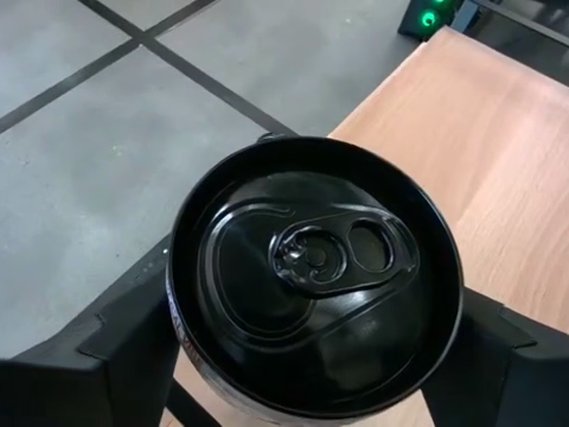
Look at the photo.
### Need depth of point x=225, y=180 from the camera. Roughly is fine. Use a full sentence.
The camera is separated from point x=225, y=180 by 9 centimeters.

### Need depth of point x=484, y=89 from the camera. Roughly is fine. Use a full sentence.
The camera is separated from point x=484, y=89 by 34 centimeters.

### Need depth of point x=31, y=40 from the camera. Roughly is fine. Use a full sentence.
The camera is separated from point x=31, y=40 by 162 centimeters.

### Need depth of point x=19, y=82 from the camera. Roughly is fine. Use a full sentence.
The camera is separated from point x=19, y=82 by 149 centimeters.

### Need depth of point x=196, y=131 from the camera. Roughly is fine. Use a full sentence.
The camera is separated from point x=196, y=131 by 145 centimeters.

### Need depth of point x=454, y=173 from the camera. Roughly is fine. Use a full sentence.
The camera is separated from point x=454, y=173 by 29 centimeters.

